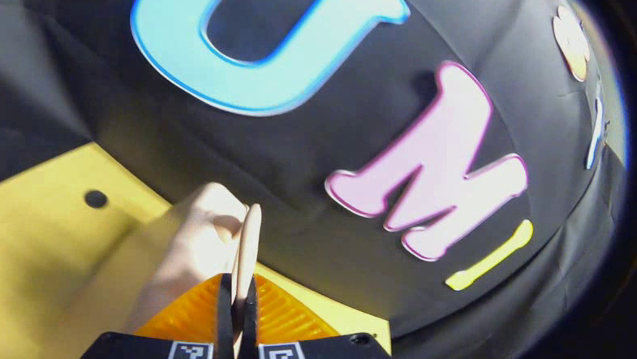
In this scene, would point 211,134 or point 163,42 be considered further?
point 211,134

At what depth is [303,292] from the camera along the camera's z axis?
66.1 cm

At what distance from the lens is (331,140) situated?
37.2 cm

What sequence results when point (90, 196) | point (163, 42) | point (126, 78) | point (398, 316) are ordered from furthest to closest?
point (398, 316), point (90, 196), point (126, 78), point (163, 42)

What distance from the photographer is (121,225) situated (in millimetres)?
415

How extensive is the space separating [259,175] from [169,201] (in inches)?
11.87

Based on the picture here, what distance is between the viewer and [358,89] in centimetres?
33.2

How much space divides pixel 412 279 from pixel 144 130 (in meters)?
0.706

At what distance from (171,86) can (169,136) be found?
0.108 meters

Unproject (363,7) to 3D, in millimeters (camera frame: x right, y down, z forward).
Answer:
(76, -236, 262)

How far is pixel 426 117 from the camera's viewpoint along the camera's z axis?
0.354m

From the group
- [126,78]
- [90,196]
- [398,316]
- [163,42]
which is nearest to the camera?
[163,42]

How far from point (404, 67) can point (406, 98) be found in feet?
0.159

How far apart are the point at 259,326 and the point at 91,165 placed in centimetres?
62.9

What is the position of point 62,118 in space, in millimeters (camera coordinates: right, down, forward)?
(-592, -157, 383)

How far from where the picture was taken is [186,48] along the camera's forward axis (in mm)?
272

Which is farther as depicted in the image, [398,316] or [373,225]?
[398,316]

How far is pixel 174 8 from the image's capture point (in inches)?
9.20

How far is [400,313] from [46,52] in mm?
1229

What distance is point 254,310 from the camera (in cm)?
9.7

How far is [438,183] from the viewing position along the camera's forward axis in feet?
1.359

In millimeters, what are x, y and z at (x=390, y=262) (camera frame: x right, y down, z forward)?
(169, 205, 539)
